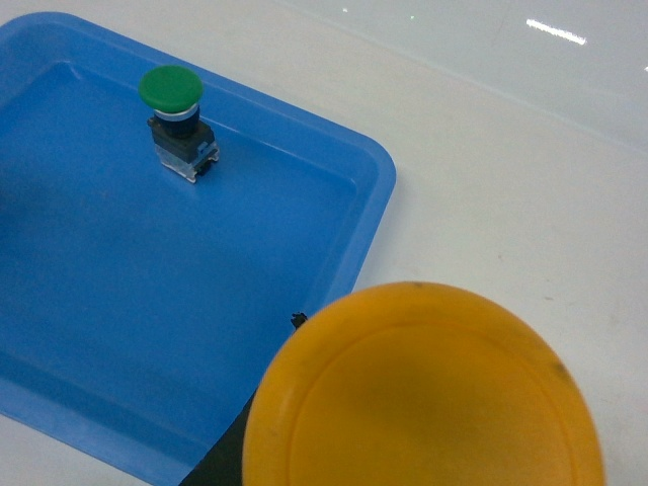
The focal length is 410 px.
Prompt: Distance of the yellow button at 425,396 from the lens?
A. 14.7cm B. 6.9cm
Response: B

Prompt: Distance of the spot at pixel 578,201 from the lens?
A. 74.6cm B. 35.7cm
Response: B

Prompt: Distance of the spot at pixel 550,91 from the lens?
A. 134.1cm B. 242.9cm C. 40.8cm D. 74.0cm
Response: C

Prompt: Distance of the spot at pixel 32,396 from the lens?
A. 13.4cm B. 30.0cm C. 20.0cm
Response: C

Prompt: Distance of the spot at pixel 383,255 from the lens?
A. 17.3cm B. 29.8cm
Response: B

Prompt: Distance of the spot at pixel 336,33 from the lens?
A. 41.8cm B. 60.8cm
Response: A

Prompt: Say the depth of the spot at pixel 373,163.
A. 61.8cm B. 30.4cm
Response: B

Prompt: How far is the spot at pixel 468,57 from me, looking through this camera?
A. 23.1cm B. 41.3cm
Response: B

